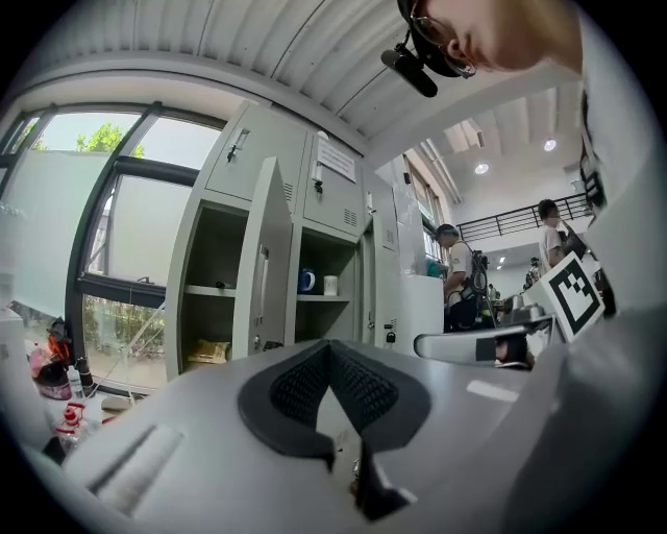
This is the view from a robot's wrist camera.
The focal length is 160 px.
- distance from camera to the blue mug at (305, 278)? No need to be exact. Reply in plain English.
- 0.53 m.
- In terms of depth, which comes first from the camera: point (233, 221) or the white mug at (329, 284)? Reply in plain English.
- Point (233, 221) is closest.
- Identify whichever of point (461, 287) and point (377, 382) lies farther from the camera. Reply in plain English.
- Point (461, 287) sits farther back.
